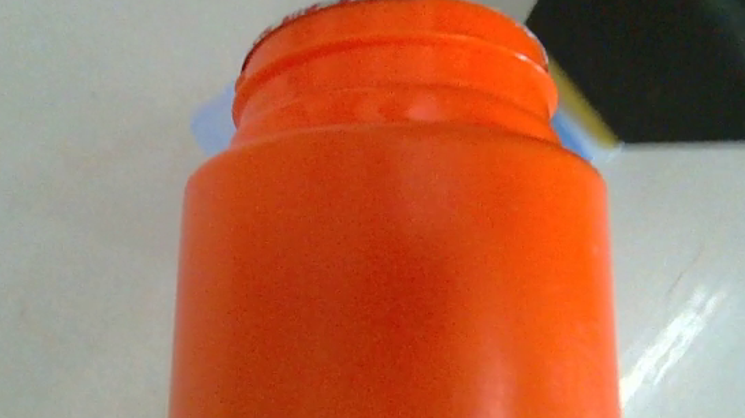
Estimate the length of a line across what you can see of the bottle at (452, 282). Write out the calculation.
Actual size ≈ 5.1 cm
Edge pixels: (179, 282), (611, 282)
Apparent size = 611 − 179 = 432 px
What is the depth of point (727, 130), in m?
0.10
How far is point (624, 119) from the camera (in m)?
0.12
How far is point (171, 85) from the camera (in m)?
0.17
